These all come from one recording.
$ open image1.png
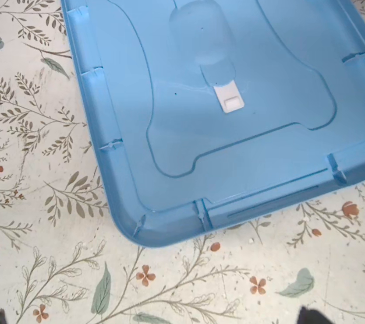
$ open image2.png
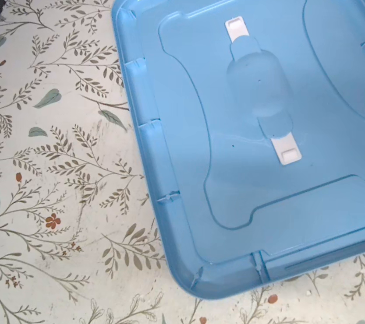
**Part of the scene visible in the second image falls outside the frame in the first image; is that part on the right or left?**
left

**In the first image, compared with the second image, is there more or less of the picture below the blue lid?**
more

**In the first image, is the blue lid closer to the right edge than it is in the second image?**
no

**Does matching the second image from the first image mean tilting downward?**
no

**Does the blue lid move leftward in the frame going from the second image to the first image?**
yes

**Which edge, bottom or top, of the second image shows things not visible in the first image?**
top

